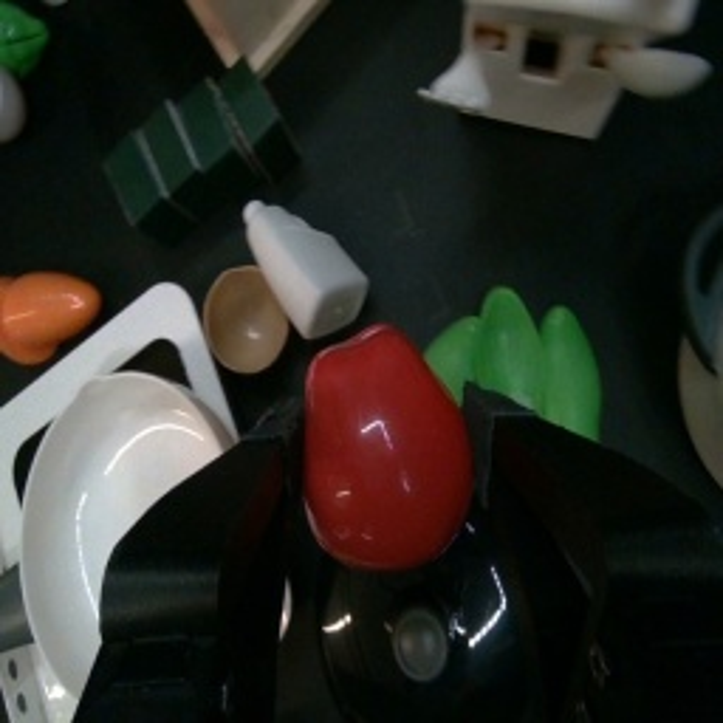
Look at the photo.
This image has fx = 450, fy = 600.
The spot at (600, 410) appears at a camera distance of 8.3in.
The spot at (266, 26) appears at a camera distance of 10.1in.
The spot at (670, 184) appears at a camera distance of 8.7in.
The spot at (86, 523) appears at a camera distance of 8.7in.
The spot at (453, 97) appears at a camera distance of 7.0in.
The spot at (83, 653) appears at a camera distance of 8.2in.
